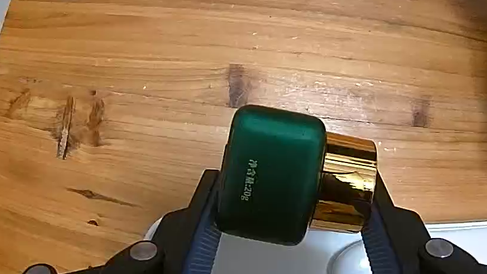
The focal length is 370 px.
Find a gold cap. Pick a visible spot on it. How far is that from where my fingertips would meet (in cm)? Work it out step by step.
Where the fingertips would meet: pixel (287, 181), depth ≈ 13.1 cm
Gold cap: pixel (348, 178), depth ≈ 10.0 cm
Ahead = object depth - fingertip depth = 10.0 - 13.1 = -3.1 cm
Right of the fingertips ≈ 1.7 cm
Down from the fingertips ≈ -0.9 cm
Straight-line distance = √(ahead² + right² + down²) = √((-3.1)² + 1.7² + (-0.9)²) = 3.6 cm
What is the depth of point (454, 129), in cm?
26.3
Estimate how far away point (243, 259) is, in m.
0.227
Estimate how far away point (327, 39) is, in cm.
27.6
